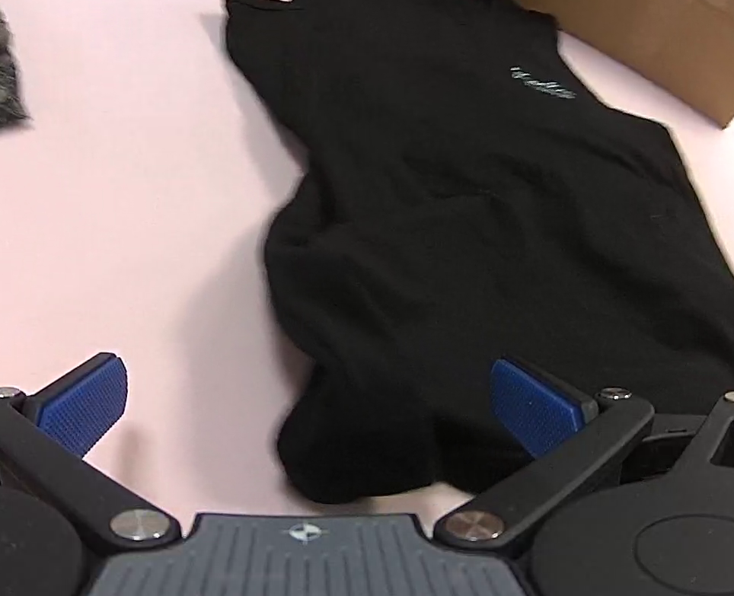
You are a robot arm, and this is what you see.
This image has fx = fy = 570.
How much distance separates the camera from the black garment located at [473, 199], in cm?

29.2 cm

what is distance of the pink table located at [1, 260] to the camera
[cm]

17.4 cm

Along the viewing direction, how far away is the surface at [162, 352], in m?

0.181 m

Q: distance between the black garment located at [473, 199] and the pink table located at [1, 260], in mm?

223 mm

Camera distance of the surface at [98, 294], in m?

0.184 m

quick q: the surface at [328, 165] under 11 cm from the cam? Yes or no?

no

